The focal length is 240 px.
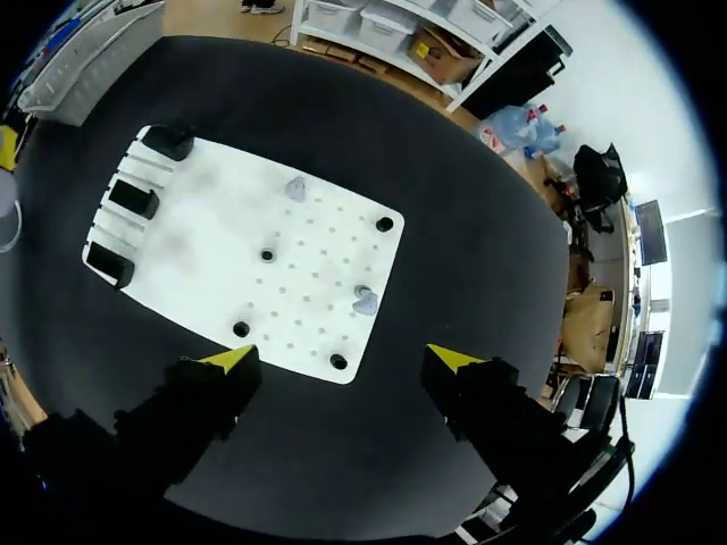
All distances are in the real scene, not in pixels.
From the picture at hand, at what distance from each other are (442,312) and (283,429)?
0.613ft

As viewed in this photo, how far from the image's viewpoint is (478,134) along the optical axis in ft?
4.009

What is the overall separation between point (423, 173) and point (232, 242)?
0.197 m

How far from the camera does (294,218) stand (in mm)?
189

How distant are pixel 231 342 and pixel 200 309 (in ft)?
0.118

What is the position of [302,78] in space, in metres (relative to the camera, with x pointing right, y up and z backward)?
(-0.054, 0.216, -0.213)

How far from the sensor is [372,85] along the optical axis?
233 millimetres

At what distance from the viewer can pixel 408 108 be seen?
24.1cm

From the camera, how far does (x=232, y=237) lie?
17.4 cm

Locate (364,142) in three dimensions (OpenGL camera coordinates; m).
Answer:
(0.014, 0.124, -0.221)

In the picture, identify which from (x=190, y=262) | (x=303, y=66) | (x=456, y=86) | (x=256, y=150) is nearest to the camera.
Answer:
(x=190, y=262)

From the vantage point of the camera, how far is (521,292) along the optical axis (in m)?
0.257

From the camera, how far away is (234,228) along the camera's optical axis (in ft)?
0.575

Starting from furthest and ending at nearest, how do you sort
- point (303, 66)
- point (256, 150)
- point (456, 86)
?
point (456, 86), point (303, 66), point (256, 150)

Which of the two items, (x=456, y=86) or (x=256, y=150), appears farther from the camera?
(x=456, y=86)

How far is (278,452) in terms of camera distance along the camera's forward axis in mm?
167

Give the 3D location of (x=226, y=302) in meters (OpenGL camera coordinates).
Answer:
(-0.095, -0.029, -0.168)

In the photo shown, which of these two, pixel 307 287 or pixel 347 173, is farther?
pixel 347 173

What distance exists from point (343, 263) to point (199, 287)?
0.392 ft

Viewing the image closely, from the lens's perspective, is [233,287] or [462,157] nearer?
[233,287]

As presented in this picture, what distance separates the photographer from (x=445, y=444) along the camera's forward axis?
0.209 metres

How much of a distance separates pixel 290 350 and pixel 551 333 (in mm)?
390

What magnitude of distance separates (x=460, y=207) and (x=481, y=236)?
0.042 metres
